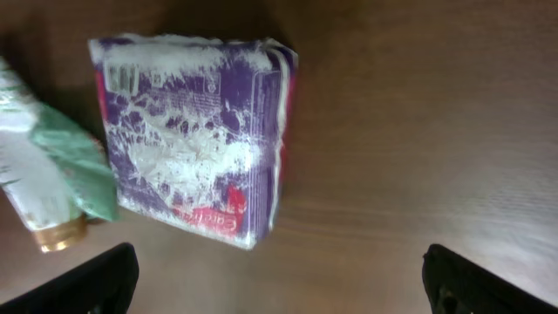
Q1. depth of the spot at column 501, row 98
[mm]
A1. 154 mm.

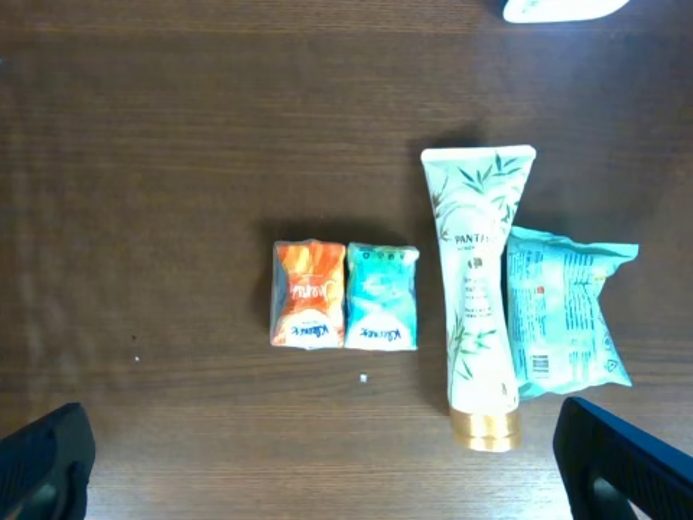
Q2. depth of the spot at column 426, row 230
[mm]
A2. 360 mm.

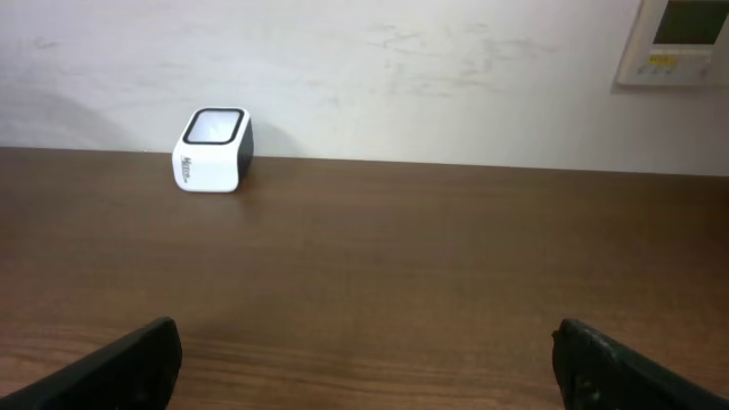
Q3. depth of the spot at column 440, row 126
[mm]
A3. 592 mm.

